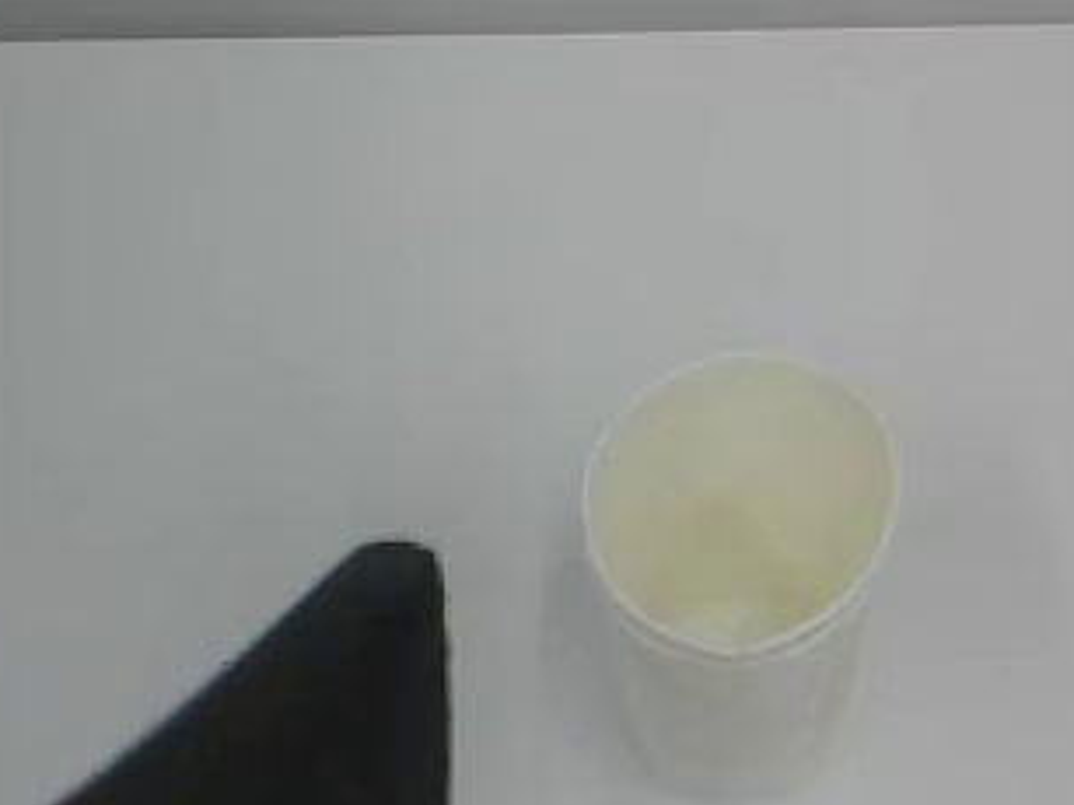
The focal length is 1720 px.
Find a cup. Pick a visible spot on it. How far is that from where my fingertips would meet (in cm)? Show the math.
Where the fingertips would meet: pixel (819, 669), depth ≈ 12.0 cm
Cup: pixel (743, 481), depth ≈ 40.6 cm
Ahead = object depth − fingertip depth = 40.6 − 12.0 = 28.6 cm
Right of the fingertips ≈ -1.2 cm
Down from the fingertips ≈ 3.1 cm
Straight-line distance = √(ahead² + right² + down²) = √(28.6² + (-1.2)² + 3.1²) = 28.8 cm
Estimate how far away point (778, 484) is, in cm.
40.4
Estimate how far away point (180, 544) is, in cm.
44.4
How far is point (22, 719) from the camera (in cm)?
40.8
